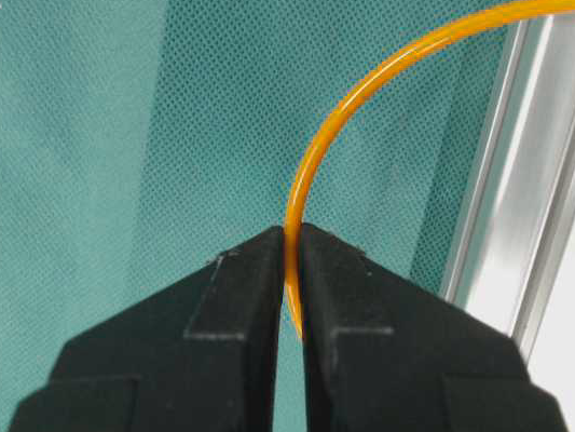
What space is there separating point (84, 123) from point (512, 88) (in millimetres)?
115

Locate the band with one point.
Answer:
(382, 77)

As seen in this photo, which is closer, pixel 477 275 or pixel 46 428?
pixel 46 428

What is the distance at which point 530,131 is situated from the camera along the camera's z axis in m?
0.164

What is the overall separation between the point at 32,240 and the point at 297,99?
0.291 ft

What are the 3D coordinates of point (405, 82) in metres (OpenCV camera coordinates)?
(0.032, -0.036, 0.190)

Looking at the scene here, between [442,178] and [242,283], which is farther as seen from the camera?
[442,178]

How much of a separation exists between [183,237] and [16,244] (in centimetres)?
5.0

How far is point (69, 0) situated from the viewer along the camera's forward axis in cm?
18.7

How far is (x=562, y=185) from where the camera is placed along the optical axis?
0.551 feet

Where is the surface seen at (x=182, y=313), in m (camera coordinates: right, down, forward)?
(-0.014, 0.013, 0.095)

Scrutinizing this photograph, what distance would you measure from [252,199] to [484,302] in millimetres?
70

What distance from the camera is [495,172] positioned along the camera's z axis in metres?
0.172

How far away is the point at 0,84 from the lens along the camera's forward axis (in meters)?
0.194

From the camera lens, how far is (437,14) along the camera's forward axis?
7.25 inches

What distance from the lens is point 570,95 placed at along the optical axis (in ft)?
0.527

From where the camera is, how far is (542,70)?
6.26 inches

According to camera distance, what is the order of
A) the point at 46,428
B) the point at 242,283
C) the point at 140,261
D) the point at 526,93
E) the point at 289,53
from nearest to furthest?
the point at 46,428 → the point at 242,283 → the point at 526,93 → the point at 289,53 → the point at 140,261
